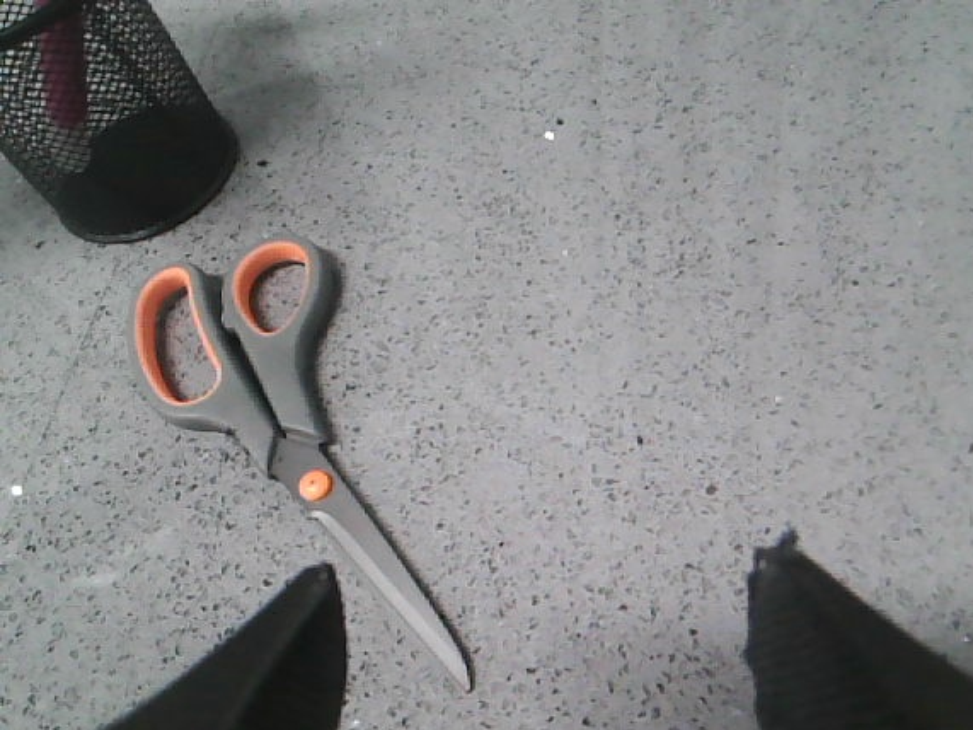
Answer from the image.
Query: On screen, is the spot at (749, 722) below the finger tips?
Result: yes
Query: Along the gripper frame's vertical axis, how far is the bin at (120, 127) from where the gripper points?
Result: up 2.1 inches
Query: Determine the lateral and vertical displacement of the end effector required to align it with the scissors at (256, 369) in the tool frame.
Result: left 4.0 inches; down 1.0 inches
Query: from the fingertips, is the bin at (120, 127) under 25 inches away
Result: yes
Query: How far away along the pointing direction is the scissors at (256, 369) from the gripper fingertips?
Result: 7.1 inches
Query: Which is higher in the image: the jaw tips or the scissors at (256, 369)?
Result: the scissors at (256, 369)
